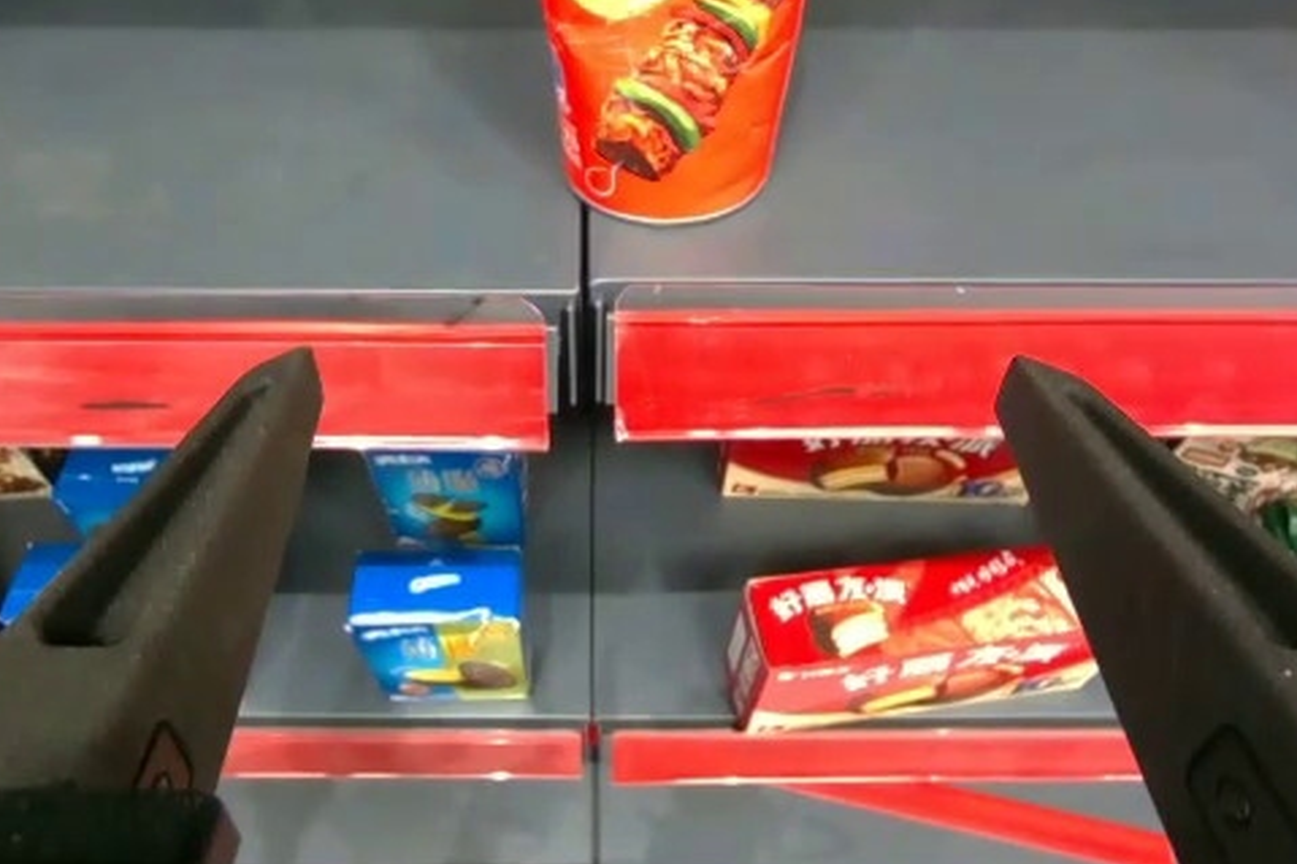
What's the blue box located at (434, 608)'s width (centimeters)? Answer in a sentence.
The true width of the blue box located at (434, 608) is 8.7cm.

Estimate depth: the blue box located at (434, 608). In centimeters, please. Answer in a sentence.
The blue box located at (434, 608) appears at a camera distance of 45.2cm.

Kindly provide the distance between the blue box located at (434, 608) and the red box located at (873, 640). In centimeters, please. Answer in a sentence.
A straight line from the blue box located at (434, 608) to the red box located at (873, 640) would be 22.8cm long.

